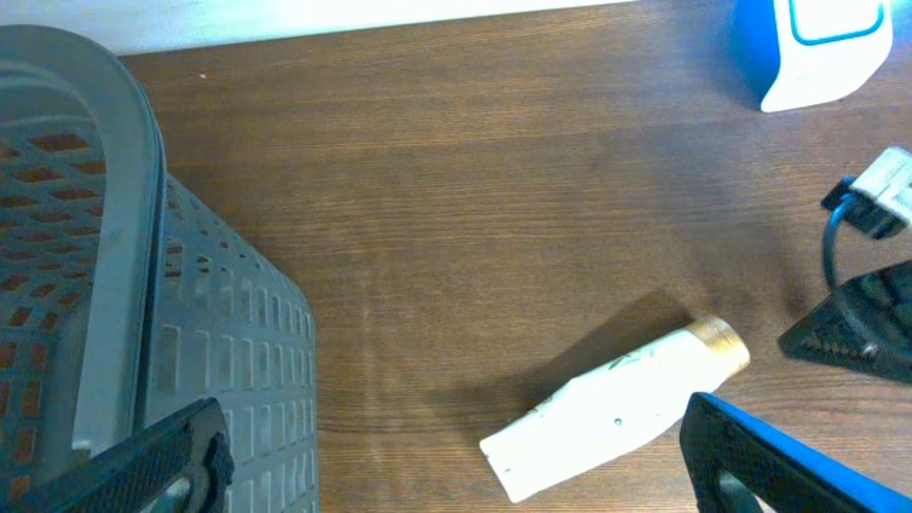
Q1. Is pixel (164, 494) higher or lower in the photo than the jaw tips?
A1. In the photo, pixel (164, 494) appears lower than the jaw tips.

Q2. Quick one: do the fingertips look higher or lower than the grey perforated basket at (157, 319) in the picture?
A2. In the picture, the fingertips appear lower than the grey perforated basket at (157, 319).

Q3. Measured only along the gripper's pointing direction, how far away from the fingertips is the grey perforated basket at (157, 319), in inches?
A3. 2.1 inches in the pointing direction.

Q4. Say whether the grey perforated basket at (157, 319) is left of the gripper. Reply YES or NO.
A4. YES.

